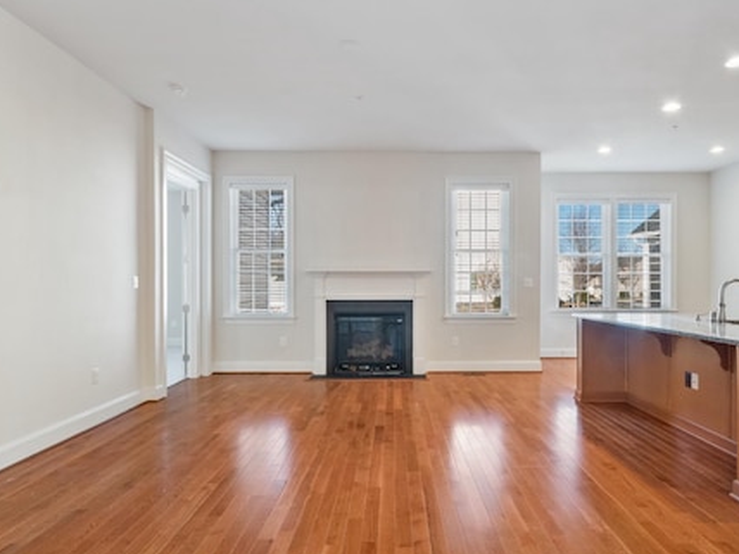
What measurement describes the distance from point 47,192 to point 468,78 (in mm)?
3303

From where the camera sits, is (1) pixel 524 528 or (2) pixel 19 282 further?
(2) pixel 19 282

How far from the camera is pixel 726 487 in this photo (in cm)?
270

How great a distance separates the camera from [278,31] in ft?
11.2

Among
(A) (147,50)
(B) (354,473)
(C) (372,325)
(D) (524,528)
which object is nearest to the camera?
(D) (524,528)

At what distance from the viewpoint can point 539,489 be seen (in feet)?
8.97

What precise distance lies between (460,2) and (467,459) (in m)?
2.88

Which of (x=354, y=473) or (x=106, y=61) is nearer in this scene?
(x=354, y=473)

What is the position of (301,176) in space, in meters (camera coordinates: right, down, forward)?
(-0.87, -1.30, 6.59)

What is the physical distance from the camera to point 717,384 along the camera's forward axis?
11.3ft

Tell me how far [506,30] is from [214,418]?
12.6 feet

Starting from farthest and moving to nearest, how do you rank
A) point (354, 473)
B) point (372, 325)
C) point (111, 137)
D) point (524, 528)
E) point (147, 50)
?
1. point (372, 325)
2. point (111, 137)
3. point (147, 50)
4. point (354, 473)
5. point (524, 528)

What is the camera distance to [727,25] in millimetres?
3100

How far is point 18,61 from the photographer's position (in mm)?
3449

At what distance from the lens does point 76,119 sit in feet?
13.3

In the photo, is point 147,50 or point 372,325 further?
point 372,325

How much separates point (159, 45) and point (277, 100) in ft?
3.96

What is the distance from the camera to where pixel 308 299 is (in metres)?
6.57

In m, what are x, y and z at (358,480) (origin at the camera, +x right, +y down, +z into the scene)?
(-0.06, 1.20, 2.92)

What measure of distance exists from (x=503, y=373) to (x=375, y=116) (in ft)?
11.7

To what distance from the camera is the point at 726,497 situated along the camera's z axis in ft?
8.40

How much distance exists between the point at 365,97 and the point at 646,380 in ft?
12.0

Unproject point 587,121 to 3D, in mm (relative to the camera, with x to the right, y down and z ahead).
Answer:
(2326, -1644, 5137)
